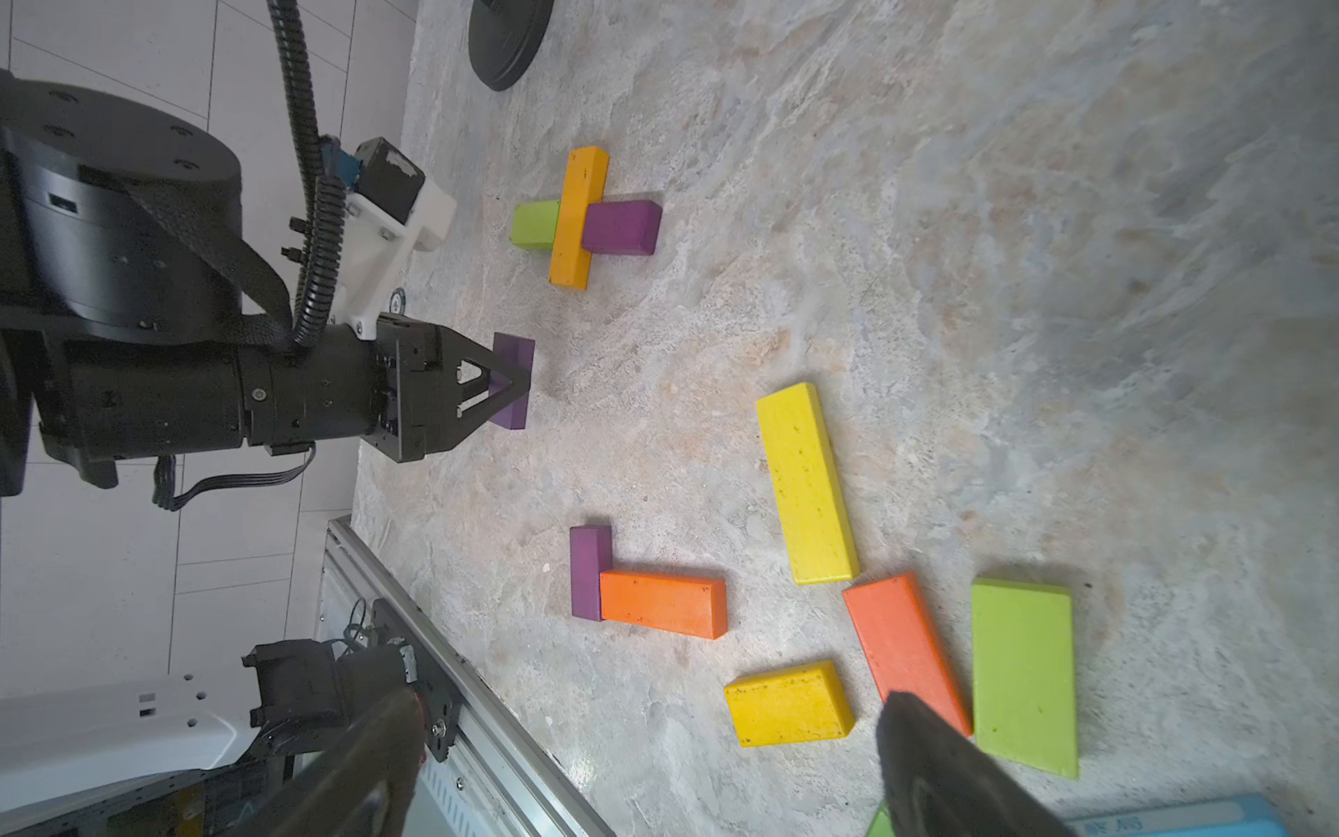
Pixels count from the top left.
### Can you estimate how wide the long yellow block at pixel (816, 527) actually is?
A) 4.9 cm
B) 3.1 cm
B)

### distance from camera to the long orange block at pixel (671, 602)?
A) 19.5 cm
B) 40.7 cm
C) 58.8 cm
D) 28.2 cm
D)

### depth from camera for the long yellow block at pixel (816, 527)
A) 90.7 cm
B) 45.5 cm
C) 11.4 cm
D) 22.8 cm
D)

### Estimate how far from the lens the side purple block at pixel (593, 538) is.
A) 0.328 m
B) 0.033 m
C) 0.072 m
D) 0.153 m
A)

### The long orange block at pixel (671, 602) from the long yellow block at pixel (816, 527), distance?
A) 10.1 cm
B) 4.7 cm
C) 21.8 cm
A)

